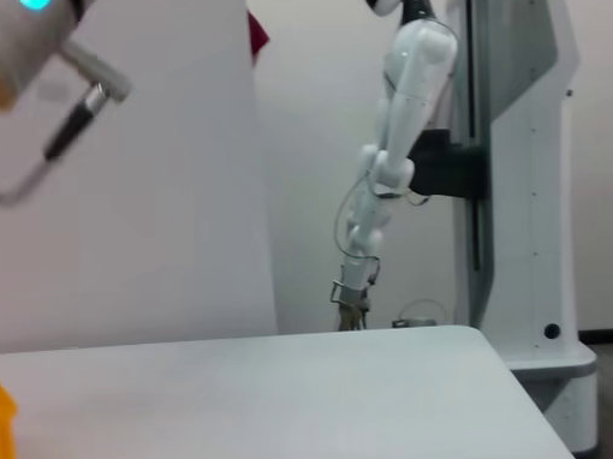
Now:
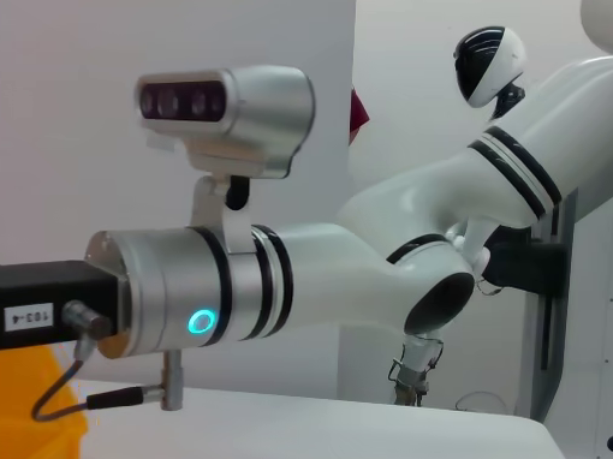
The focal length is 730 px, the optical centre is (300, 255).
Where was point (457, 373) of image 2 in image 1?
[397, 285]
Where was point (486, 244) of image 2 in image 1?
[408, 155]
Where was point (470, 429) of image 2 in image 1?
[408, 345]
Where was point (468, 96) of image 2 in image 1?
[373, 4]
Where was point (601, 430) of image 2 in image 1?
[537, 320]
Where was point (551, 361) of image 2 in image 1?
[483, 261]
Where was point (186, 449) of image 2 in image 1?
[128, 410]
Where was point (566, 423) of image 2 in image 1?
[504, 318]
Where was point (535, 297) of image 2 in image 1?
[462, 201]
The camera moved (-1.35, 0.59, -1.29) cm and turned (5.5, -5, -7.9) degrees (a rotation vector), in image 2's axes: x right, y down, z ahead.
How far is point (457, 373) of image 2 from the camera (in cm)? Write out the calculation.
In image 1: (397, 285)
Lens distortion: small
Corrected for the turn = (397, 285) rotated by (-5.5, 5, 7.9) degrees = (454, 374)
Disparity in x = 454 − 457 = -3 px, too small to triangulate
Depth ≈ 255.7 cm
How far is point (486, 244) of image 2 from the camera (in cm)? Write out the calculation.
In image 1: (408, 155)
Lens distortion: small
Corrected for the turn = (408, 155) rotated by (-5.5, 5, 7.9) degrees = (481, 245)
Disparity in x = 481 − 486 = -5 px, too small to triangulate
Depth ≈ 193.3 cm
